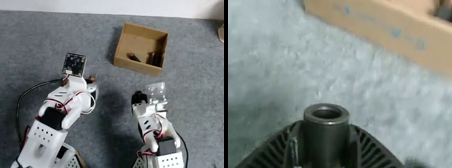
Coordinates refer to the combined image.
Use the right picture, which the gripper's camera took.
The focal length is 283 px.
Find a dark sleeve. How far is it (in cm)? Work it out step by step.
Position in the image: (325, 146)
Opposite edges: (297, 148), (348, 152)
Apparent size = √((348 − 297)² + (152 − 148)²) = 51 px
Actual size ≈ 2.1 cm
Distance = focal length × actual size / apparent size = 283 × 2.1 / 51 = 11.7 cm
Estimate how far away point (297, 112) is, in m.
0.230
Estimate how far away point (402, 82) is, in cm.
24.7
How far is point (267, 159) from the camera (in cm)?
9.9
